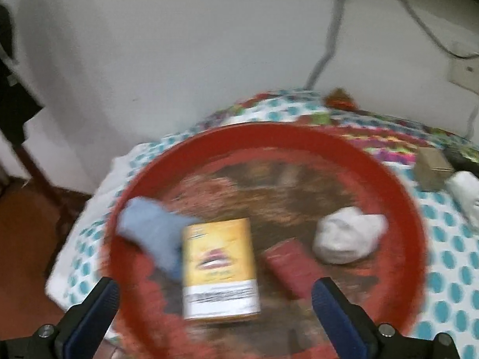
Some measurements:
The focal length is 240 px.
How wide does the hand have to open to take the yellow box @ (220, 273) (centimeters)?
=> 5.7 centimeters
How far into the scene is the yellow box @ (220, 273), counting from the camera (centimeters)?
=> 18.7 centimeters
